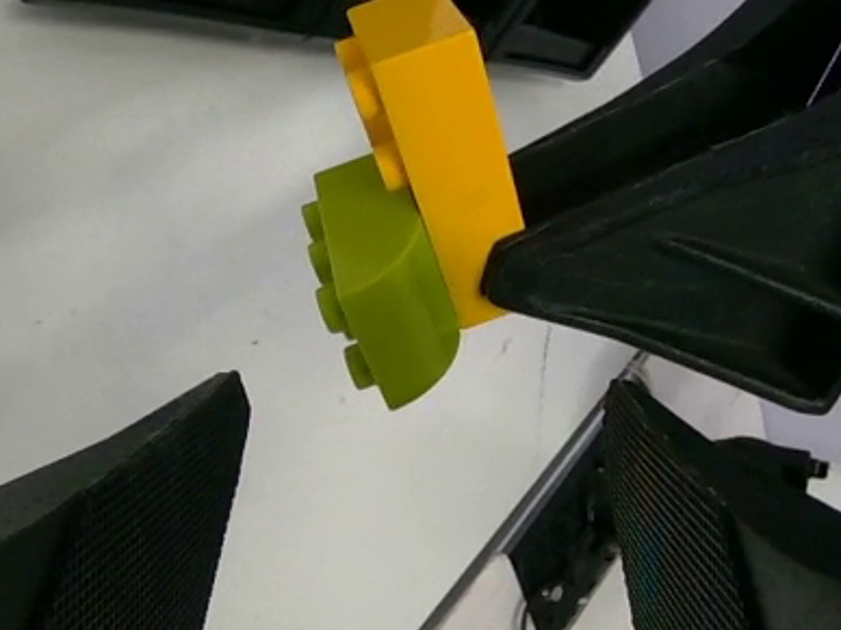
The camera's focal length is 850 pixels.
Question: Where does the lime green lego at pixel (382, 295) sit laterally compared with the fingertips?
Answer: 0.7 cm left

Question: How far does the hand need to go straight ahead to be even with the lime green lego at pixel (382, 295)?
[A] 1.6 cm
[B] 12.1 cm
[C] 6.2 cm
[D] 3.1 cm
Answer: [A]

